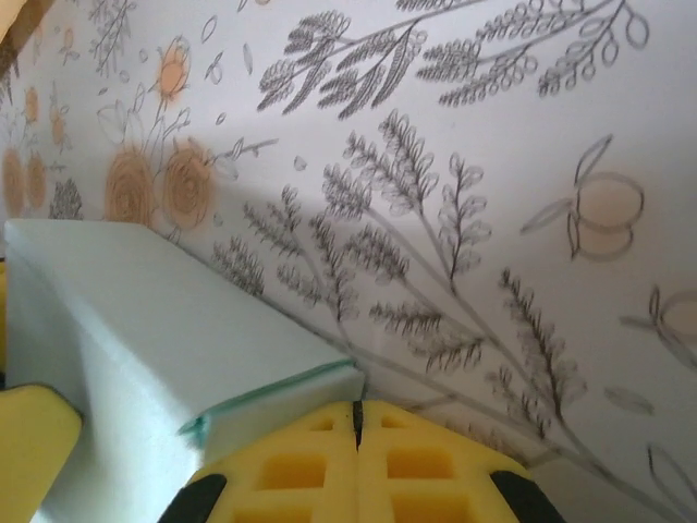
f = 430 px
Pixel (x=134, y=354) — depth? Measure in m. Leave out the unit.
0.078

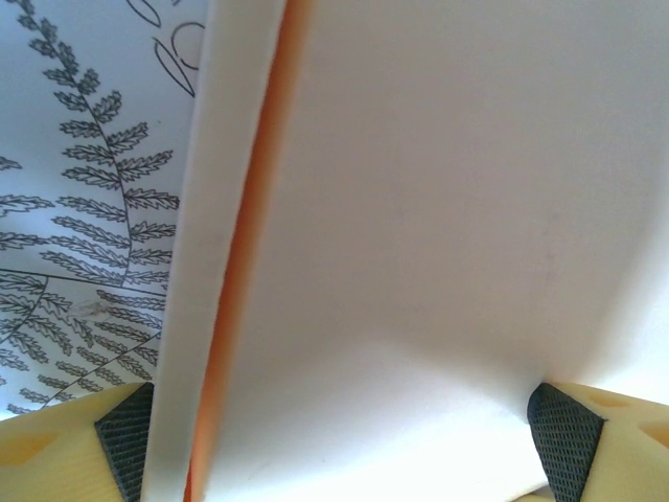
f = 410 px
Pixel (x=94, y=229) — depth? Measure in m. Leave out the unit.
0.078

